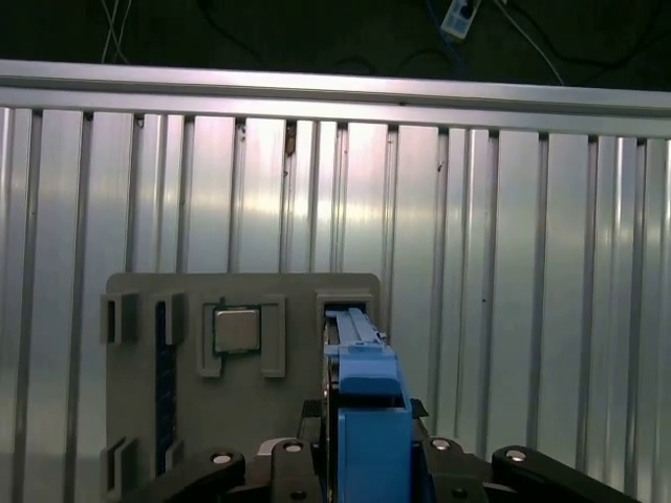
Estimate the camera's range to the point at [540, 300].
0.327 m
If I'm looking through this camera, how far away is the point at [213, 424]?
0.313 m
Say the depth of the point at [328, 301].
0.282 m
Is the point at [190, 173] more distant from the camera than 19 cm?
yes
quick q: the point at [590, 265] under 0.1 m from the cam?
no
